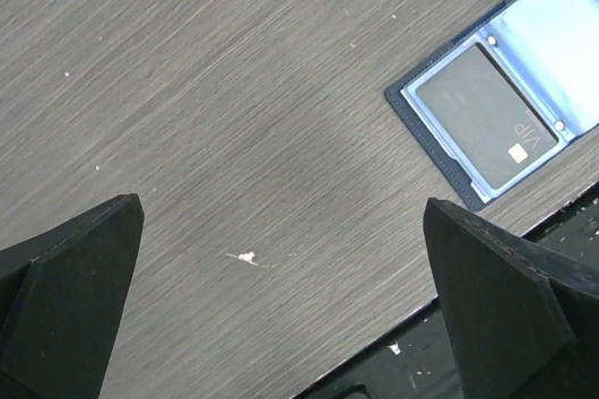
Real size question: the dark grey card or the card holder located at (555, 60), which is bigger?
the card holder

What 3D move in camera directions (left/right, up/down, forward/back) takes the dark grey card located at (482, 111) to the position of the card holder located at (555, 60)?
right by 0.047 metres; up by 0.033 metres; back by 0.004 metres

